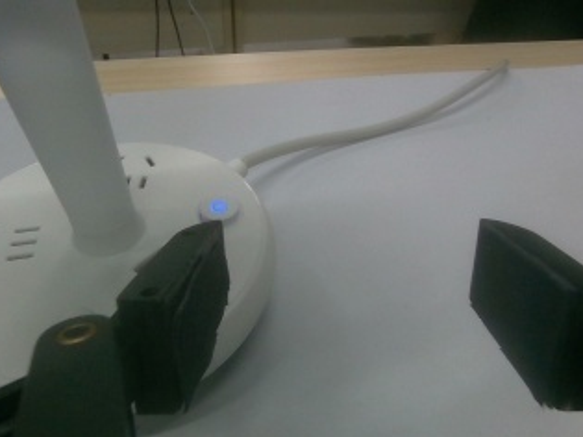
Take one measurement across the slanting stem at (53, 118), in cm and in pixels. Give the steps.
True size ≈ 2.2 cm
Edges: (25, 133), (101, 95)
Apparent size = √((101 − 25)² + (133 − 95)²) = 85 px
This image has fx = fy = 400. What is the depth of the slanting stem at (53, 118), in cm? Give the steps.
Depth = focal length × true size ÷ apparent size = 400 × 2.2 ÷ 85 = 10.4 cm
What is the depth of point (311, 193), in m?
0.211
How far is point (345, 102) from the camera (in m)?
0.278
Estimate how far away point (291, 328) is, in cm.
15.5
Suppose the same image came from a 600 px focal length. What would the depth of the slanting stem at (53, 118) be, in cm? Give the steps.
Depth = focal length × true size ÷ apparent size = 600 × 2.2 ÷ 85 = 15.5 cm
